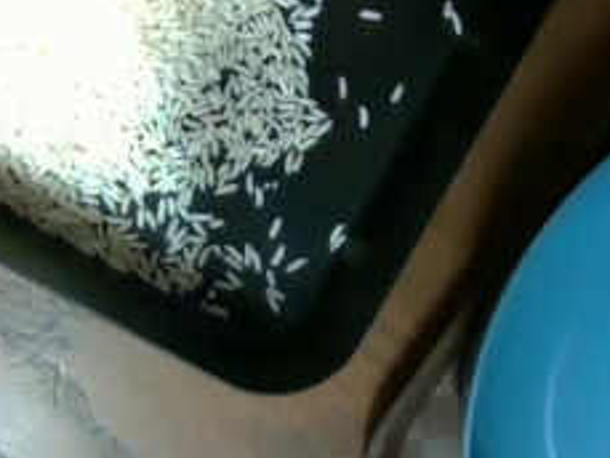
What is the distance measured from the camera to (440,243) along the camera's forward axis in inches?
10.52

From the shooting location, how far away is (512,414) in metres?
0.262

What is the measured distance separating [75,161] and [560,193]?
0.480ft

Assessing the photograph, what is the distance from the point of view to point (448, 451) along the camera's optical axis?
10.58 inches

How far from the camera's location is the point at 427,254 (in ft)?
0.876

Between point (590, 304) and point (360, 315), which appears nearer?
point (360, 315)

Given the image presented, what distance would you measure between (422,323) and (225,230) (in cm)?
6.7

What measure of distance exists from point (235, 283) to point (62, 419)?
0.217 feet

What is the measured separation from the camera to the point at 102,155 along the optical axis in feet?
0.825

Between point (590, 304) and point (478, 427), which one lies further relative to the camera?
point (590, 304)

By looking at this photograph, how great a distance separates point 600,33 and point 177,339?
0.158 meters

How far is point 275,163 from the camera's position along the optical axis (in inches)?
10.16

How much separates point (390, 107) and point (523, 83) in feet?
0.138

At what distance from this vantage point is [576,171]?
0.272 m

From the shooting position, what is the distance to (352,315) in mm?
249

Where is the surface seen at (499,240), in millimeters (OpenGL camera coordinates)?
(60, -4, -270)

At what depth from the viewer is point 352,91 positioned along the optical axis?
0.855 ft

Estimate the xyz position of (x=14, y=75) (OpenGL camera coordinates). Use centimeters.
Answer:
(-8.2, 4.3, -24.8)

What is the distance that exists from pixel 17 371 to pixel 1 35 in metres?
0.096

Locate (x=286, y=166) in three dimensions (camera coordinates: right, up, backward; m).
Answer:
(-0.006, 0.018, -0.258)
